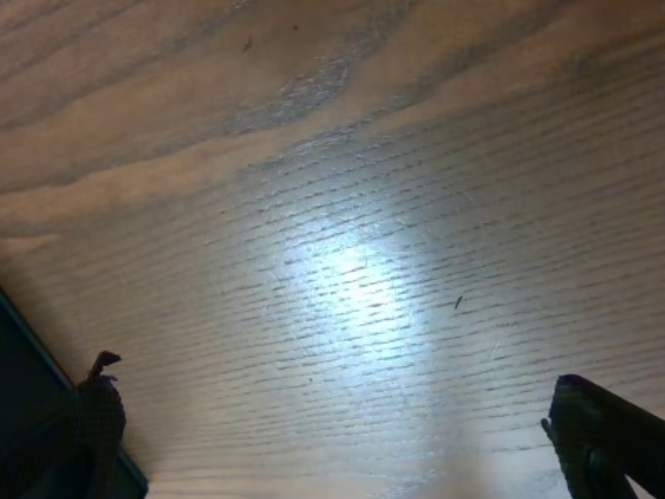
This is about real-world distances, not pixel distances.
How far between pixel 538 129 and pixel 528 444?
14.8 cm

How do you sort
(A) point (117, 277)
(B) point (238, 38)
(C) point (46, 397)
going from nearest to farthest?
(B) point (238, 38) → (A) point (117, 277) → (C) point (46, 397)

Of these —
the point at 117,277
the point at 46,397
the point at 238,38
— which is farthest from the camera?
the point at 46,397

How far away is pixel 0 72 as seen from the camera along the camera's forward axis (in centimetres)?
16.5

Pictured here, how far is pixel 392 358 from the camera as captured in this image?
19.8cm

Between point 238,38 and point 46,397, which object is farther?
point 46,397

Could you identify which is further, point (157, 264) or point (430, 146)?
point (157, 264)

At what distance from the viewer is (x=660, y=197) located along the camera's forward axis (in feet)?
0.49

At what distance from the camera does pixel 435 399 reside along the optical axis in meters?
0.21

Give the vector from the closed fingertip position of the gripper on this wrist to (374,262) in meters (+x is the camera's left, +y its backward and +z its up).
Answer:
(-0.017, -0.083, 0.029)

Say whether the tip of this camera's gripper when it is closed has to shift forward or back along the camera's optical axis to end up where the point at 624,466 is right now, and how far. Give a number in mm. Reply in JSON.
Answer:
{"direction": "back", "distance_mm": 23}

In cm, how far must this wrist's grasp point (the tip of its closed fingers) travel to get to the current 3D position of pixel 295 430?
14.8

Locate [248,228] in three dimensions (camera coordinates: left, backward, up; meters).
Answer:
(0.033, -0.179, 0.009)

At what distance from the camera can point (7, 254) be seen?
205 millimetres

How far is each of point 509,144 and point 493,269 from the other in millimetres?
48

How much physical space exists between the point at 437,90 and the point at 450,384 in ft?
0.41

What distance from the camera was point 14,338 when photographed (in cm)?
21.9

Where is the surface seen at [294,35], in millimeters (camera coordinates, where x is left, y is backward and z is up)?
(12, -143, 69)

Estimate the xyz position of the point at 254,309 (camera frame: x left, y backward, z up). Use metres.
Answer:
(0.034, -0.198, -0.026)

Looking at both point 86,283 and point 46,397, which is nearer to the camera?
point 86,283

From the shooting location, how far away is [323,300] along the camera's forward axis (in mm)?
190

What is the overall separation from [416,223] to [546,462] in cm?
14.0

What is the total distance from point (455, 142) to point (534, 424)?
5.39 inches

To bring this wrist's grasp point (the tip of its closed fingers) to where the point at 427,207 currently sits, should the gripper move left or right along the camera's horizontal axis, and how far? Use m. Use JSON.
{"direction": "right", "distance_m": 0.035}

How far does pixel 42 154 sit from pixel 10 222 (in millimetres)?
41

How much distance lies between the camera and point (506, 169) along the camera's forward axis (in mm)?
153

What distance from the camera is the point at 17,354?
21.9 centimetres
